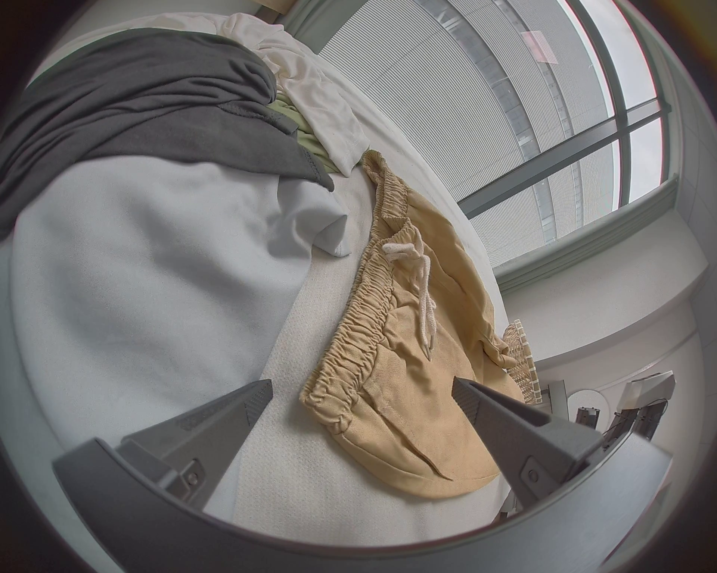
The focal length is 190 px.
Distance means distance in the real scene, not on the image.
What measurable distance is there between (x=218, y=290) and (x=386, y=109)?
1.235 metres

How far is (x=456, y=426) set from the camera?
6.64 inches

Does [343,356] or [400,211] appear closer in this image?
[343,356]

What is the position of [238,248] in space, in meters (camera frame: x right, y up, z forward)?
(-0.051, 0.016, 0.074)

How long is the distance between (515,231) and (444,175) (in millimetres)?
799

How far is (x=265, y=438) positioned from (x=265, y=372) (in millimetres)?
31

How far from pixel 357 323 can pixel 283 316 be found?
1.80 inches

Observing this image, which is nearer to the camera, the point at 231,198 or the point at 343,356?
the point at 231,198

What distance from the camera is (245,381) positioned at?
0.228ft

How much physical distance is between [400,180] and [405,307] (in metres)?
0.162

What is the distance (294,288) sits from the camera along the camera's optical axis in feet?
0.331

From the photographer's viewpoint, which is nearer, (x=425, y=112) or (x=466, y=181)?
(x=425, y=112)

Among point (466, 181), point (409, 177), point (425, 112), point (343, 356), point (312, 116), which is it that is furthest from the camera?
point (466, 181)

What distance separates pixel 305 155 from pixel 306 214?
0.175 feet

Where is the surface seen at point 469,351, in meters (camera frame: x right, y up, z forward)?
(0.163, -0.096, 0.250)

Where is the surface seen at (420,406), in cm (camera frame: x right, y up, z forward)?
(4.9, -9.3, 13.1)

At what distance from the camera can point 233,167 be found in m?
0.075

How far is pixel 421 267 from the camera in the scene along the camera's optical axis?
167 millimetres

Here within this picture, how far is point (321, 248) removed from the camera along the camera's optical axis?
13.3 centimetres

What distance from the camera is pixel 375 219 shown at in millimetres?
190

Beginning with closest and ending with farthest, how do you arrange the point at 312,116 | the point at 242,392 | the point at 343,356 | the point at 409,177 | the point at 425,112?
1. the point at 242,392
2. the point at 343,356
3. the point at 312,116
4. the point at 409,177
5. the point at 425,112

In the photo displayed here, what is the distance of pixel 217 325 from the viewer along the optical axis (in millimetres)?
62

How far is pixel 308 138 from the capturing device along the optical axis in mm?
157
